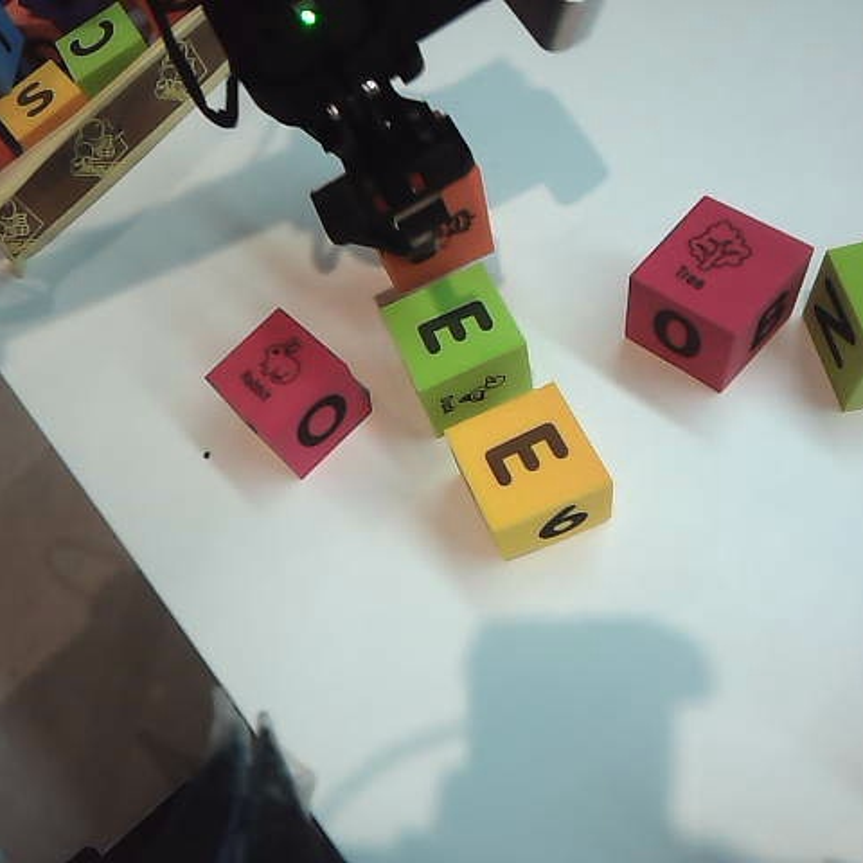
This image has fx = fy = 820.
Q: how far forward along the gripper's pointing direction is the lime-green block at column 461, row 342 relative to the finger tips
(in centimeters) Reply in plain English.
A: The lime-green block at column 461, row 342 lies ahead of the gripper tips, along the gripper axis, by 26.5 centimeters.
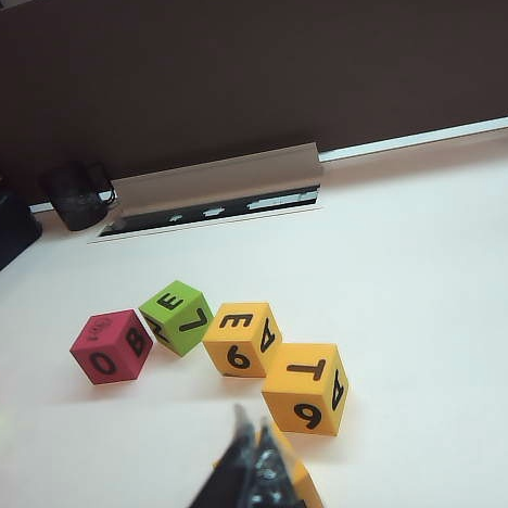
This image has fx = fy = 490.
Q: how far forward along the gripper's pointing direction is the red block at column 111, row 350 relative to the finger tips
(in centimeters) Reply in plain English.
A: The red block at column 111, row 350 lies ahead of the gripper tips, along the gripper axis, by 29.2 centimeters.
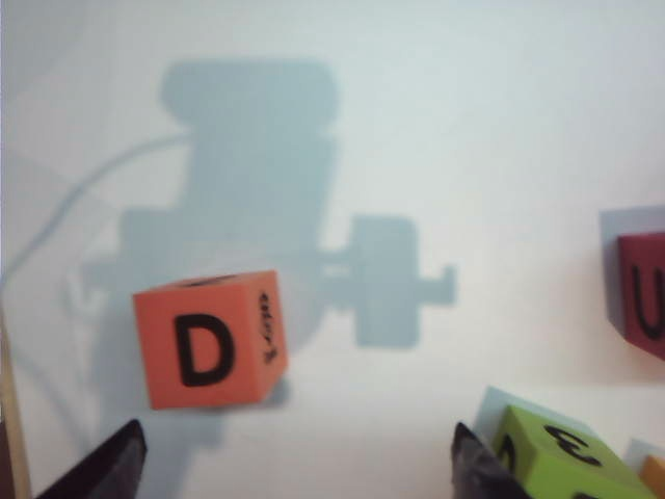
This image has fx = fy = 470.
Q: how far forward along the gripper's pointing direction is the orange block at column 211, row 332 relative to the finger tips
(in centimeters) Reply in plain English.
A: The orange block at column 211, row 332 lies ahead of the gripper tips, along the gripper axis, by 9.3 centimeters.
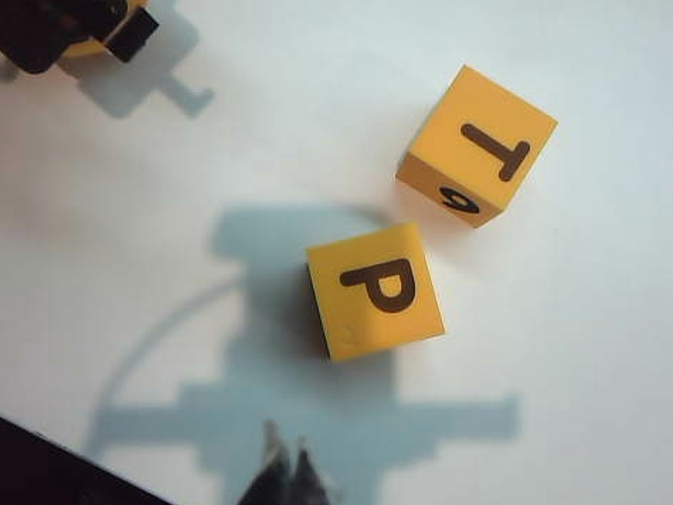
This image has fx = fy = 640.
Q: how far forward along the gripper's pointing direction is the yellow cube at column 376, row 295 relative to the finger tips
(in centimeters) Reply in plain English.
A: The yellow cube at column 376, row 295 lies ahead of the gripper tips, along the gripper axis, by 15.5 centimeters.
